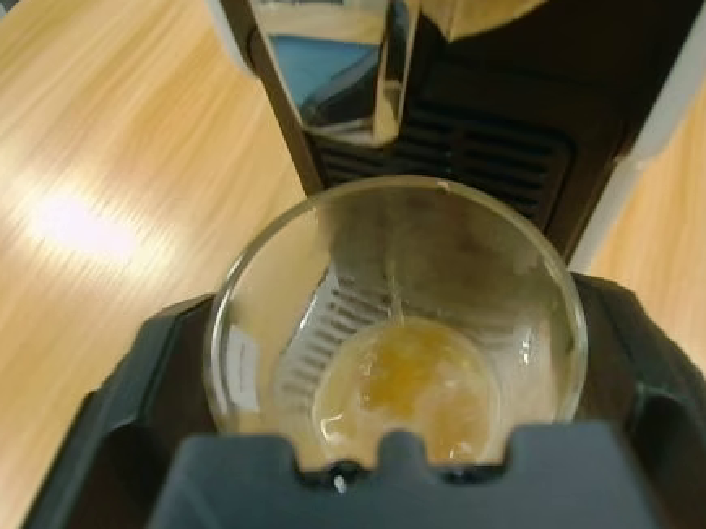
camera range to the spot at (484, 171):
12 cm
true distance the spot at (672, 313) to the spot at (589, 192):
12 cm
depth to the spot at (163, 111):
30 cm
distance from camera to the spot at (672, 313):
19 cm
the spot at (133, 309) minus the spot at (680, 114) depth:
14 cm
